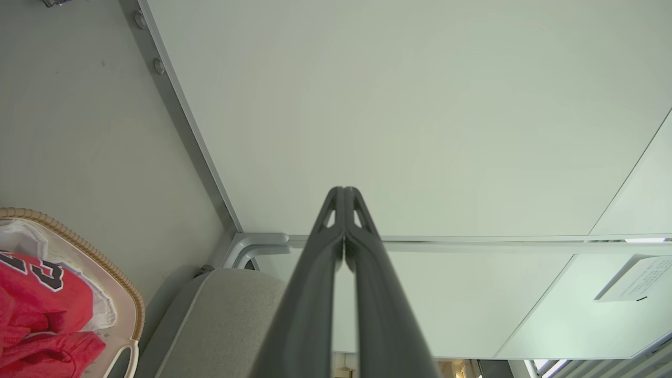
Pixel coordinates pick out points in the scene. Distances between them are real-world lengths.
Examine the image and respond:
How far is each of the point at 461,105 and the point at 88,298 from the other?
0.792m

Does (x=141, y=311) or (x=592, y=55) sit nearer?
(x=141, y=311)

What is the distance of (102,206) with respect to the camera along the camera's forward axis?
1.676ft

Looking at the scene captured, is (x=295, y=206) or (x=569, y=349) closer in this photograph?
(x=295, y=206)

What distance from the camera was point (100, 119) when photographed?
0.510m

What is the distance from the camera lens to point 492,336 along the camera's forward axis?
124.7 centimetres

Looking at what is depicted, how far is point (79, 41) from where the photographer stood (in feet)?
1.512

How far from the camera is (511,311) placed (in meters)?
1.094

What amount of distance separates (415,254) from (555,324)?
2.824ft

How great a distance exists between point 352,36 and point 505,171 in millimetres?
531

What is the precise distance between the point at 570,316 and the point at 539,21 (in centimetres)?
124.9

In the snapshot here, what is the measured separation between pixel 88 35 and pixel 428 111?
29.41 inches

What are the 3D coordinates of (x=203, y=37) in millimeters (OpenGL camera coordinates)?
(-295, 360, -549)

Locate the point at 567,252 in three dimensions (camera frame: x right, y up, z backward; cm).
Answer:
(78.4, -17.9, -83.3)

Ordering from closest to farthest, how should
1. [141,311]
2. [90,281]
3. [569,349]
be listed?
[90,281] < [141,311] < [569,349]

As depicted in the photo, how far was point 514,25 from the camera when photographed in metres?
0.484

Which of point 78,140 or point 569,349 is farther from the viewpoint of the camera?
point 569,349

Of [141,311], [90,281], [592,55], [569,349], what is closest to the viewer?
[90,281]

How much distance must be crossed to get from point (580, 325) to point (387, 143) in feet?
4.380

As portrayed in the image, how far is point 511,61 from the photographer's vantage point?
523mm

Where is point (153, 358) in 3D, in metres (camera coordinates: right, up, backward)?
(-0.404, -0.350, -0.537)

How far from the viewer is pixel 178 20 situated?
0.530 m

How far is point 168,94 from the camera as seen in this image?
27.48 inches
